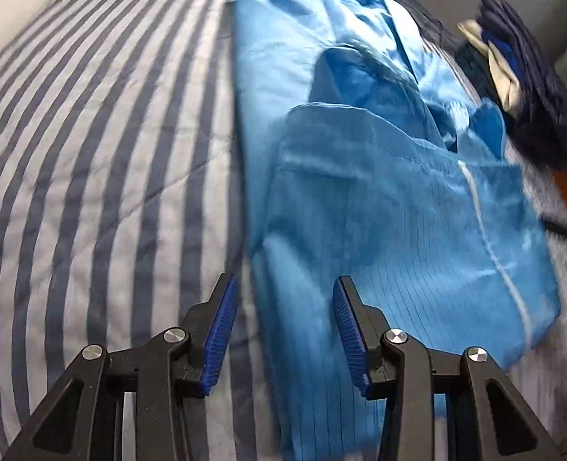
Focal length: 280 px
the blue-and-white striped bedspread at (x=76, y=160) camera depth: 11.8 cm
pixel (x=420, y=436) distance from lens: 4.3 cm
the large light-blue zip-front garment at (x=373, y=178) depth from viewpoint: 13.3 cm
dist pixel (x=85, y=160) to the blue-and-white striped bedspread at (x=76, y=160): 0.6 cm
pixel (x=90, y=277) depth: 10.2 cm
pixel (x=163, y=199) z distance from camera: 12.8 cm
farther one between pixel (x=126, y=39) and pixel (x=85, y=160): pixel (x=126, y=39)
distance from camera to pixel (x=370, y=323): 8.7 cm
